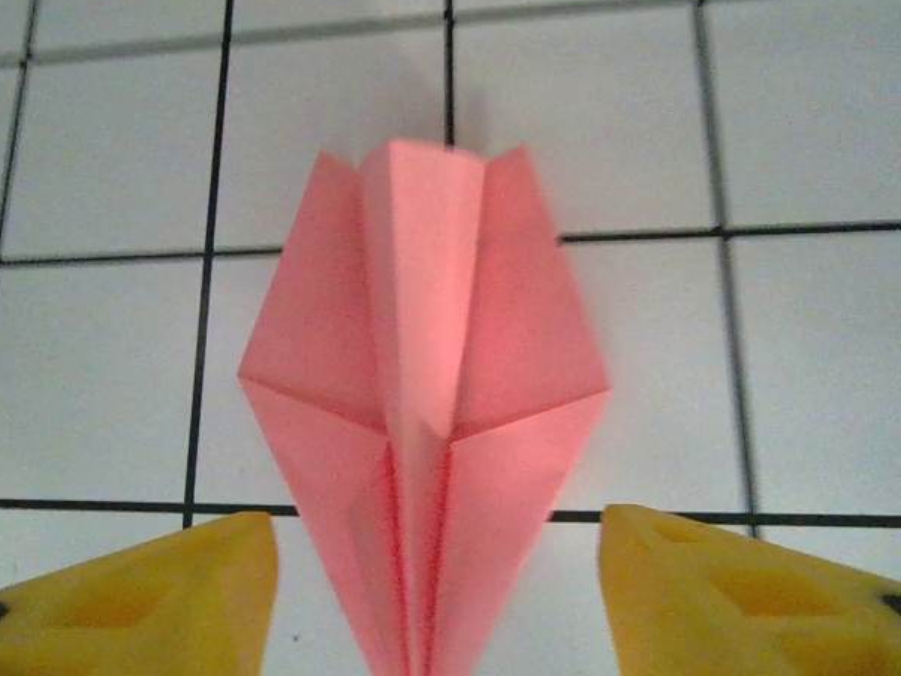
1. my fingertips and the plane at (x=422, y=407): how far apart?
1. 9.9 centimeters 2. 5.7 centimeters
1. 9.9 centimeters
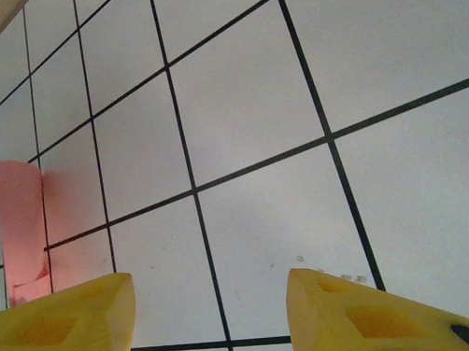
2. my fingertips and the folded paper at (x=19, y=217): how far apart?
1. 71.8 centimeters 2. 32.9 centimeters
2. 32.9 centimeters
